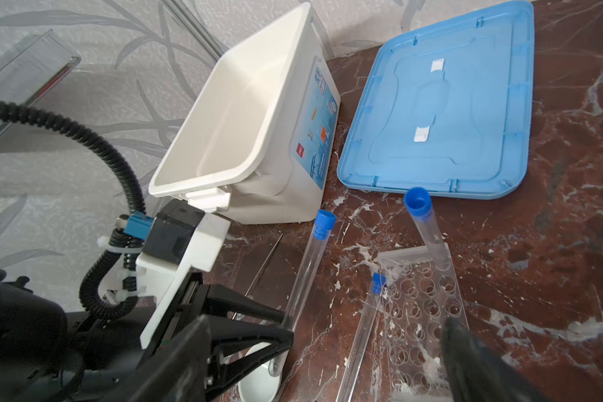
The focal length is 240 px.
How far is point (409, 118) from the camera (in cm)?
38.8
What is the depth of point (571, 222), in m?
0.234
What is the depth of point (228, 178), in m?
0.259
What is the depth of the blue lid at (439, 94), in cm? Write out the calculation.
Actual size ≈ 25.7 cm
Edge pixels: (364, 89), (531, 102)
Size in the image = √((531 - 364)² + (102 - 89)²) = 168 px
Distance = focal length × actual size / size in the image = 240 × 25.7 / 168 = 36.7 cm
